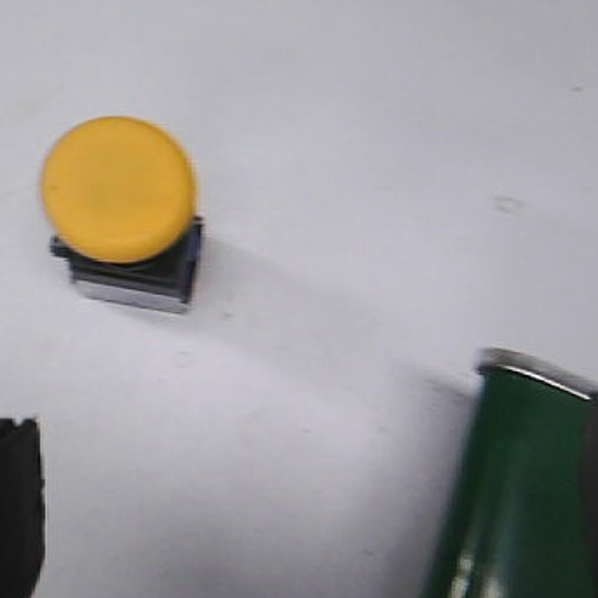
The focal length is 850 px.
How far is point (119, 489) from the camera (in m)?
0.26
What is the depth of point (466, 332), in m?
0.29
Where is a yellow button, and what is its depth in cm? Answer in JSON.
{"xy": [119, 176], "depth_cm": 21.2}
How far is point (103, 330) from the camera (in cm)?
27.5
